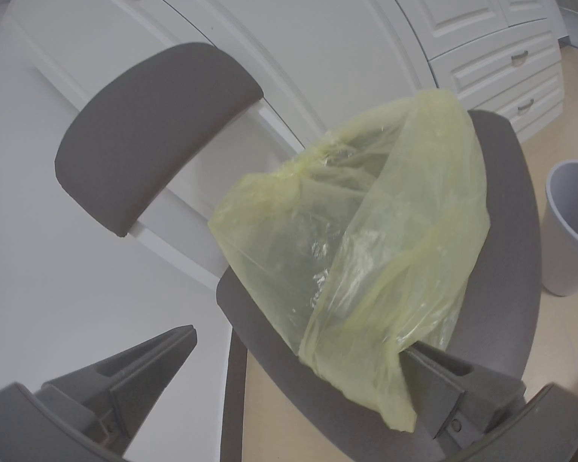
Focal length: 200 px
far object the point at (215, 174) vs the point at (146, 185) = point at (215, 174)
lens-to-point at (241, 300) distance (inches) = 9.6
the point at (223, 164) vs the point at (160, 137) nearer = point at (160, 137)
